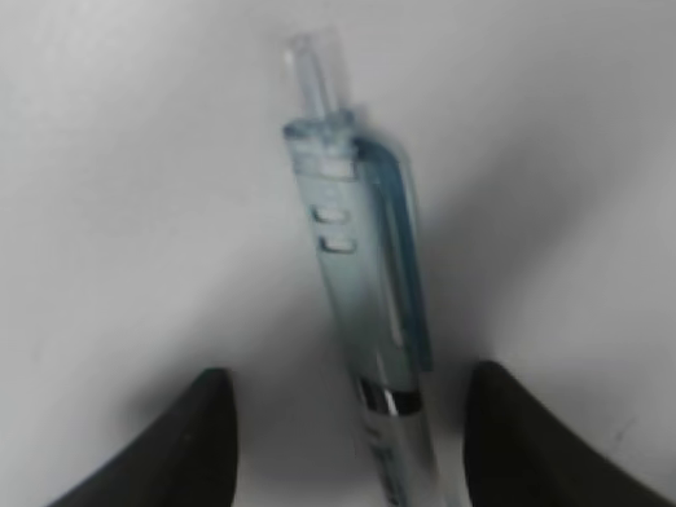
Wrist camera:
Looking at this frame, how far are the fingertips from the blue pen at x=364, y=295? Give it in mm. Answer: about 33mm
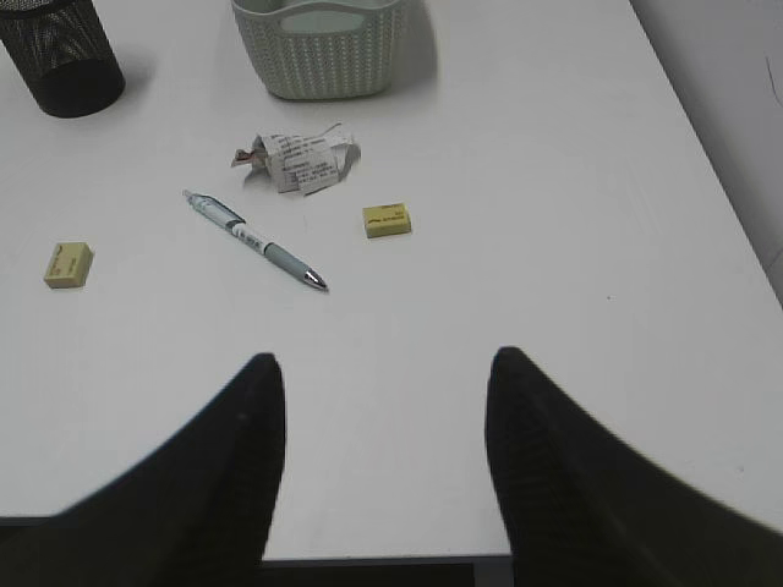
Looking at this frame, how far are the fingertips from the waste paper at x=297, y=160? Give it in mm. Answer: about 358mm
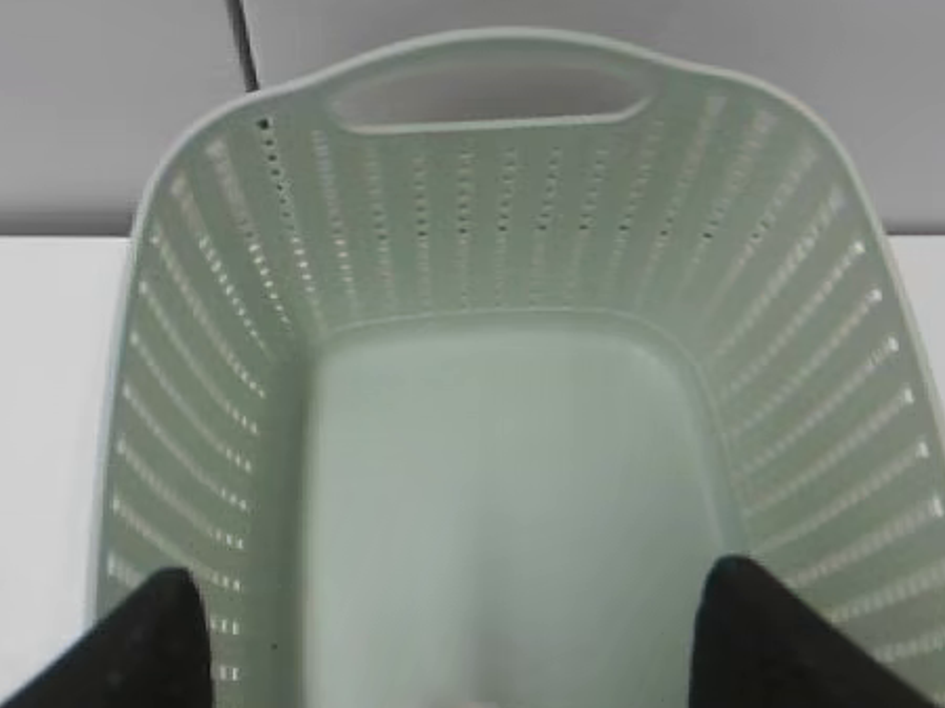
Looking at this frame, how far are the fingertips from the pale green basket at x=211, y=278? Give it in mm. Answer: about 130mm
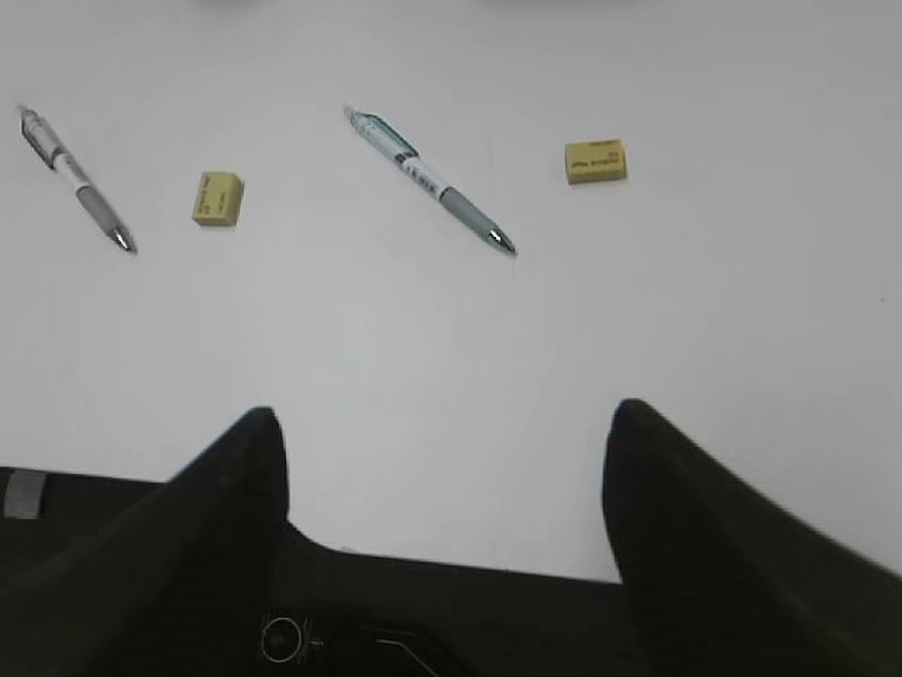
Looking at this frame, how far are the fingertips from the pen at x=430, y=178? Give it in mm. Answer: about 304mm
